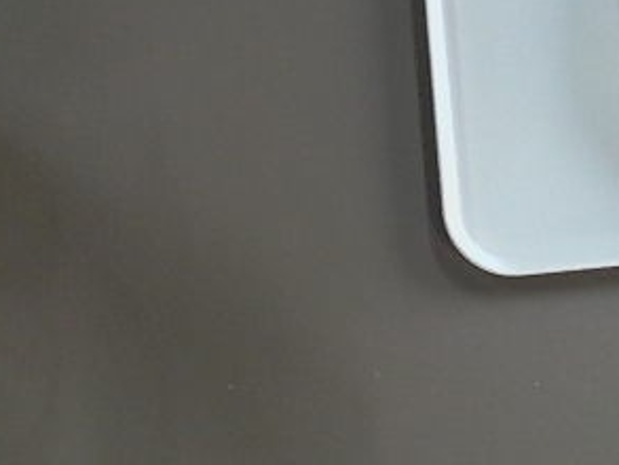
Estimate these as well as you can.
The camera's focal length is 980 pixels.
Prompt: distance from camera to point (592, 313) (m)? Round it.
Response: 0.47 m

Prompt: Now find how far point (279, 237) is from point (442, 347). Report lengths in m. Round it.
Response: 0.10 m

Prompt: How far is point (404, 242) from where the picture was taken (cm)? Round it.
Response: 49 cm

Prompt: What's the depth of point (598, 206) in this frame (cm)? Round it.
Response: 48 cm

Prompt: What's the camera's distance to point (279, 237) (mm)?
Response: 494 mm

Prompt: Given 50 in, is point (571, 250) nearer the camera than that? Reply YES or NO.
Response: YES

